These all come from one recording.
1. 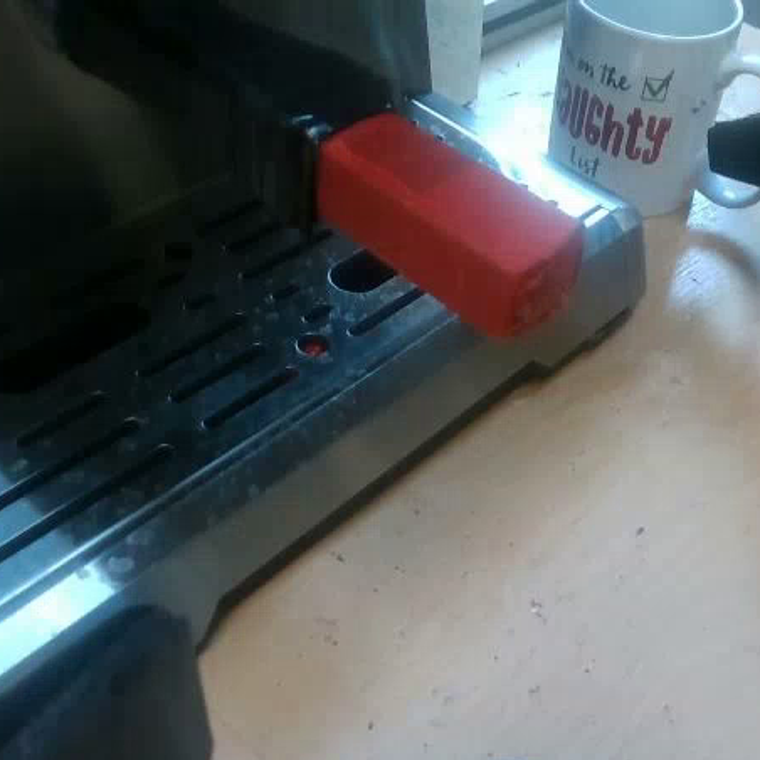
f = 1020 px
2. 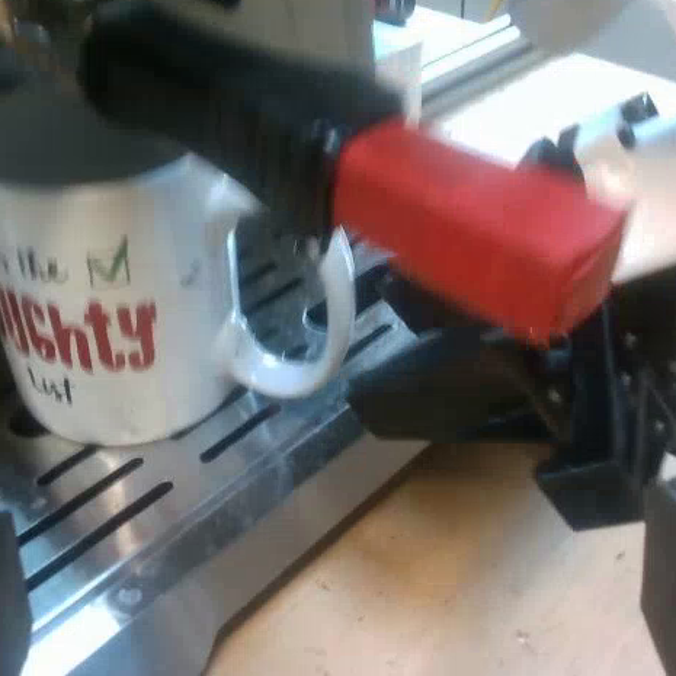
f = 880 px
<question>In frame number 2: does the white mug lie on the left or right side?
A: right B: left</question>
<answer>B: left</answer>
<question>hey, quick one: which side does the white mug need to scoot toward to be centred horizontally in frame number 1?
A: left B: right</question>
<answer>A: left</answer>
